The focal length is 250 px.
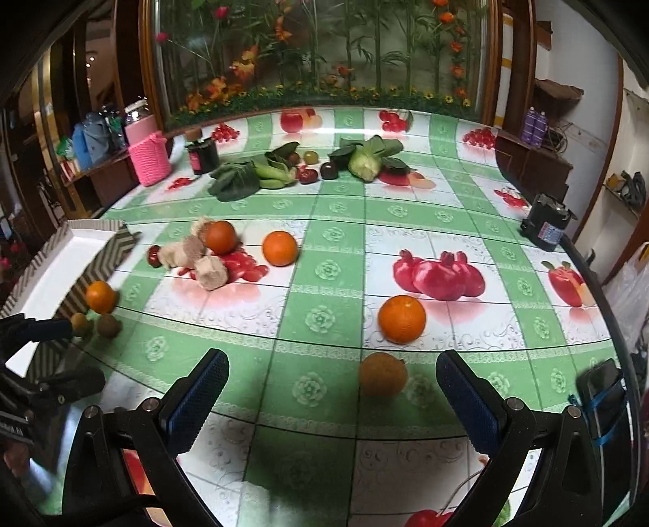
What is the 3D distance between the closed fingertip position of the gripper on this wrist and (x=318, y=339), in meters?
0.039

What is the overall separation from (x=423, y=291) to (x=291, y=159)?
0.996 feet

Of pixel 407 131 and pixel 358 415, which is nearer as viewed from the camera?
pixel 358 415

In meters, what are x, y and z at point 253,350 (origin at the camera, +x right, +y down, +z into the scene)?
(-0.053, 0.048, 0.160)

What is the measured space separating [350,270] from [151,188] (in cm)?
45.0

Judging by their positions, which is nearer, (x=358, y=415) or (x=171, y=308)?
(x=358, y=415)

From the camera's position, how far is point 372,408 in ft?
0.433

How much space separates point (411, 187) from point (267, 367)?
0.970ft

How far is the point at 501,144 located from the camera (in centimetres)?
97.3

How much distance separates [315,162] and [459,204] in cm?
23.6

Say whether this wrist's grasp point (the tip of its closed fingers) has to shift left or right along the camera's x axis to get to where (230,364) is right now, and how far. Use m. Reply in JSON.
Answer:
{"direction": "left", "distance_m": 0.069}

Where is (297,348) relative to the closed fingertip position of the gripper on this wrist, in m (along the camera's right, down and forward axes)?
(-0.024, 0.010, 0.032)

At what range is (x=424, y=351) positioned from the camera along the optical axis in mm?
157

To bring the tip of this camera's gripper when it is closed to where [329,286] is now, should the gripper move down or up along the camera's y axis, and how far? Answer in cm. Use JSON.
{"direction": "up", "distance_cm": 3.0}

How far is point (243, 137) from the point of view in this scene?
47.4 cm

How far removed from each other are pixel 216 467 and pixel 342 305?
0.468ft

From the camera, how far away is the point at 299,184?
1.083 ft

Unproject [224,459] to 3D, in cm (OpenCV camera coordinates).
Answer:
(-6.1, 10.4, 10.6)

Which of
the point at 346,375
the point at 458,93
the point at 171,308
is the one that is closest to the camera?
the point at 346,375

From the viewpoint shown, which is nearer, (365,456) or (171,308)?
(365,456)

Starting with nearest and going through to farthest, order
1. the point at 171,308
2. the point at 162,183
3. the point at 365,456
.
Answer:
the point at 365,456, the point at 171,308, the point at 162,183

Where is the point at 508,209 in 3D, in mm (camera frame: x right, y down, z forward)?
(268, -106, 299)

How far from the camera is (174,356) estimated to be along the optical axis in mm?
153

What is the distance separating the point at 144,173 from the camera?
0.370 m

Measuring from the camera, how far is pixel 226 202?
301 mm

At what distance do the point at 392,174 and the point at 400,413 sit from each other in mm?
326

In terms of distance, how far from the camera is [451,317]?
0.175 meters
